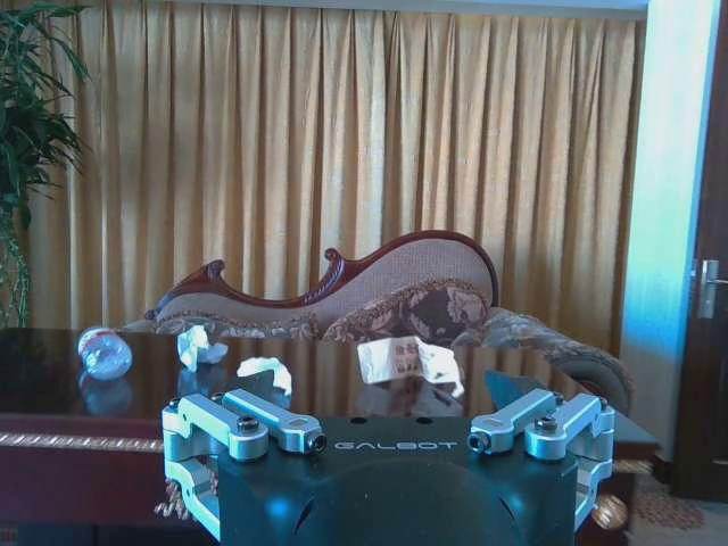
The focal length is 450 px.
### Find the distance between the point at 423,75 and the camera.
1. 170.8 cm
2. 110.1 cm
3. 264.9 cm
3

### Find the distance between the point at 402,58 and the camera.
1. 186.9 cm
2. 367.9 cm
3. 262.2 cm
3

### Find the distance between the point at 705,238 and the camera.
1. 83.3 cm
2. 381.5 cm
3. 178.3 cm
3

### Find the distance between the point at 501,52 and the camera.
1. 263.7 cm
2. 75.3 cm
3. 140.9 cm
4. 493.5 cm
1

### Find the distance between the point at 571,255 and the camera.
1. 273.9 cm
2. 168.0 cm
1

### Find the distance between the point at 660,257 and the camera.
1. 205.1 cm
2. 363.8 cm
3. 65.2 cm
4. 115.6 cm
1

